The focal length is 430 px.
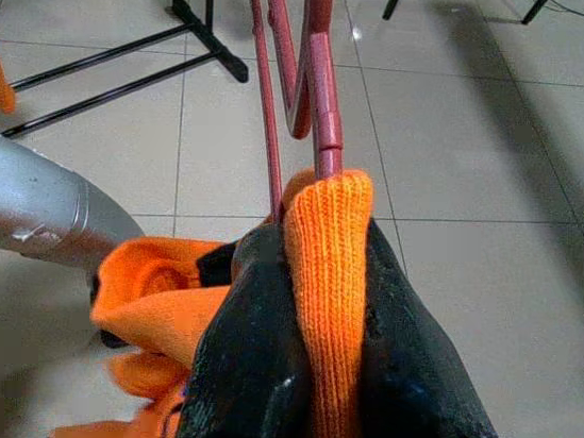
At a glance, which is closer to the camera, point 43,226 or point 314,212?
point 314,212

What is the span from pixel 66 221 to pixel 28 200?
0.152 ft

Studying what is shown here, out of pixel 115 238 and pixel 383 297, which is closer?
pixel 383 297

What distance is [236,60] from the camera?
1.224m

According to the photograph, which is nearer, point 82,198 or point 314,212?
point 314,212

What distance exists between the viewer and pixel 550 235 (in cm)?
107.5

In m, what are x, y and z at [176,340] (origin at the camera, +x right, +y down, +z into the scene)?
(-0.037, 0.039, 0.136)

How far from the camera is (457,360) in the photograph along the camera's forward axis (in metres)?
0.063

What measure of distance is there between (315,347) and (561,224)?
1237mm

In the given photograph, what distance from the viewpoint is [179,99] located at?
116.2 cm

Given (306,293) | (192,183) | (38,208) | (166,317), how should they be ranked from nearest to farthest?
(306,293), (166,317), (38,208), (192,183)

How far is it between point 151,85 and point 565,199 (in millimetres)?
1161

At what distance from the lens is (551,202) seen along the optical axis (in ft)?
3.700

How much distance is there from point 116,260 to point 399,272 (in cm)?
17.3

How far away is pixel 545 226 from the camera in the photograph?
108.5cm

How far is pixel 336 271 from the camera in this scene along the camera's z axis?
61 mm

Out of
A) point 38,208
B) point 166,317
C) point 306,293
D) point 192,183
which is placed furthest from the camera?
point 192,183

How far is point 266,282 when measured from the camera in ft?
0.222

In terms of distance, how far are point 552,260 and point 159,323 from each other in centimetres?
112.3

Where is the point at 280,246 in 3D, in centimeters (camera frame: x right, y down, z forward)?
(-0.2, 0.5, 7.5)

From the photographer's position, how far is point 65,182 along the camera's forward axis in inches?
15.46

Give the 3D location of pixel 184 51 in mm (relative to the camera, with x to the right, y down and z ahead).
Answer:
(-323, -502, 1248)
